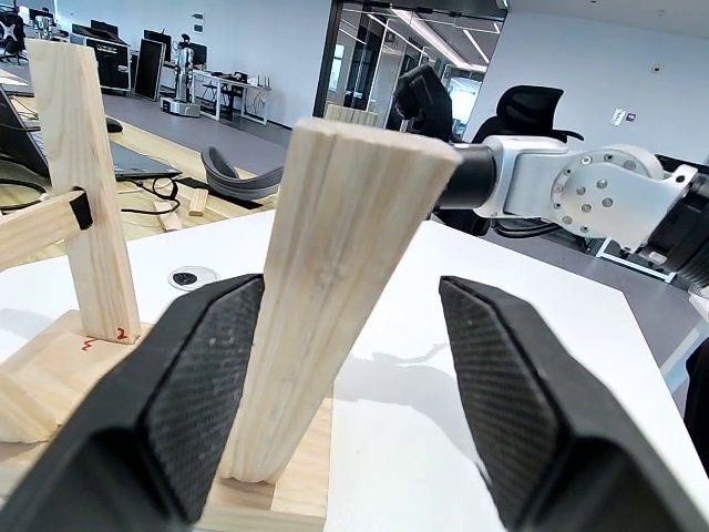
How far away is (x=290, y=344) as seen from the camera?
124mm

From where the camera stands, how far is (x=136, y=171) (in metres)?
0.64

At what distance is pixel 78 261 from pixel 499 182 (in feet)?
0.97

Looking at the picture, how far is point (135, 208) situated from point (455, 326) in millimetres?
578

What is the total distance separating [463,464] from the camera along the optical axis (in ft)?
0.89

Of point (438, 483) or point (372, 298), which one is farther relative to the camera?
point (438, 483)

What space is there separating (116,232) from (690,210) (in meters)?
0.36

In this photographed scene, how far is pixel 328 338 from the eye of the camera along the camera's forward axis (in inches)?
4.83

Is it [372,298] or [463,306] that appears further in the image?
[372,298]

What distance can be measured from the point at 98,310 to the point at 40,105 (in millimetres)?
131

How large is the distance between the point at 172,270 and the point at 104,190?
0.22m

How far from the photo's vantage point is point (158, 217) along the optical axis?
20.24 inches

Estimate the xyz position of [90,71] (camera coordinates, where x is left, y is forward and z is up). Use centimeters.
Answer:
(13.2, 16.7, 10.2)

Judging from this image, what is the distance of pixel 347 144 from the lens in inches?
3.47

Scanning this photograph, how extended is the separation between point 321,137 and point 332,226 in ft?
0.08

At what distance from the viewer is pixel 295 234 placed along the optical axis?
0.10 meters

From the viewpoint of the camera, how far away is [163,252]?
0.42 meters

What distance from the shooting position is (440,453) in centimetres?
27.5

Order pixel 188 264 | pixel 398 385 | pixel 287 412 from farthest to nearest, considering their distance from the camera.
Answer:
1. pixel 188 264
2. pixel 398 385
3. pixel 287 412

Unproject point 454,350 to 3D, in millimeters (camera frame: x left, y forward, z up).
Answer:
(-27, 88, -20)

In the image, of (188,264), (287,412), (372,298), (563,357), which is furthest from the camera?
(188,264)

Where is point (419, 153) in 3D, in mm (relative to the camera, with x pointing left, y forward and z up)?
(-18, 90, 33)

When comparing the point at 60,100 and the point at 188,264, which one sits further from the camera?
the point at 188,264
